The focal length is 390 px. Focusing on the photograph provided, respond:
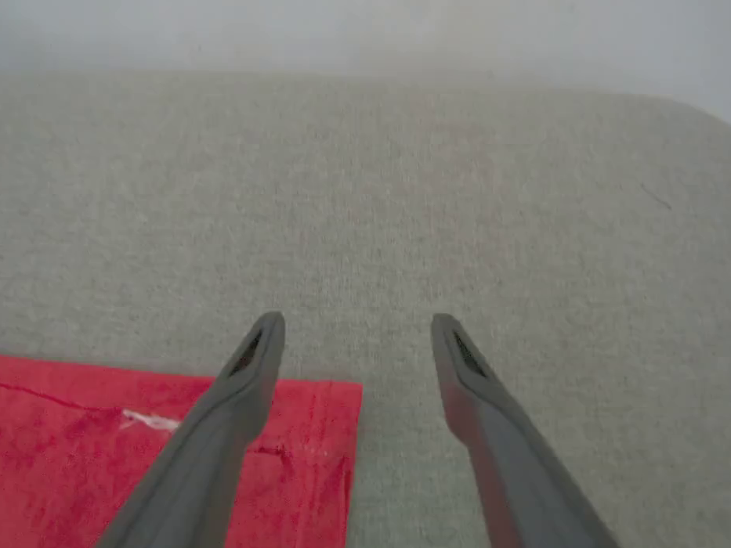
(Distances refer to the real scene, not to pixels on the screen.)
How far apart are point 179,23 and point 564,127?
1.092 feet

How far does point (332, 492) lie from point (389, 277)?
0.309 feet

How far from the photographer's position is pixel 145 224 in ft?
0.62

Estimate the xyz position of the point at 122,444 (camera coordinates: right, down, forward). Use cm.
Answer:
(-9.2, 6.5, 14.3)

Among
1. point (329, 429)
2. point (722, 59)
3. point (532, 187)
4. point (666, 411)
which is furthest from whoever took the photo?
point (722, 59)

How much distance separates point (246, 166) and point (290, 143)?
29mm

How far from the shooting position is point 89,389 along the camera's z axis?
0.15 meters

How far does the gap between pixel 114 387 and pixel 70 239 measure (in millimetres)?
83

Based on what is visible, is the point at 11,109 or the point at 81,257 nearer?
the point at 81,257

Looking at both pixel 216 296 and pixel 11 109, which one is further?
pixel 11 109

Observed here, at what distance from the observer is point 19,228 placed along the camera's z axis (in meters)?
0.18

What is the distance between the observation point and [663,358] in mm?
183

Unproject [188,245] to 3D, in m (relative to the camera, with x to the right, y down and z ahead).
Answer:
(-0.086, -0.014, 0.186)

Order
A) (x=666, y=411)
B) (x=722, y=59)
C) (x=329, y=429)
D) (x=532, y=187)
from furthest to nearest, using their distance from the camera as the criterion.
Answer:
1. (x=722, y=59)
2. (x=532, y=187)
3. (x=666, y=411)
4. (x=329, y=429)

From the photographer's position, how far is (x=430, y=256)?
7.65 inches

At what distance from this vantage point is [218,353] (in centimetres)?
16.3

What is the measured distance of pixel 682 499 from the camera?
15.7 centimetres

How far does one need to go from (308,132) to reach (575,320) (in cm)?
17.7

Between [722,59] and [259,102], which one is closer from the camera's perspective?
[259,102]

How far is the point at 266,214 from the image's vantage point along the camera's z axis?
19.8 centimetres

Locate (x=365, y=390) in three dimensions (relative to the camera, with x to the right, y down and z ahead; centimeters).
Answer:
(0.0, 4.9, 16.3)

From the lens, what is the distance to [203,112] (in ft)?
0.76

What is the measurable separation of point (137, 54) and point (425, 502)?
0.44 meters
